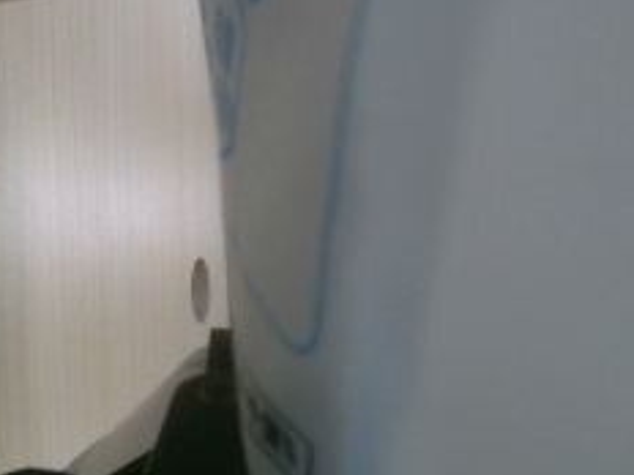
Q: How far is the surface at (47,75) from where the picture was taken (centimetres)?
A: 23.8
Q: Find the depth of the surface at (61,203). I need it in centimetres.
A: 24.6
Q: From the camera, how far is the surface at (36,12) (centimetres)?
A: 23.0
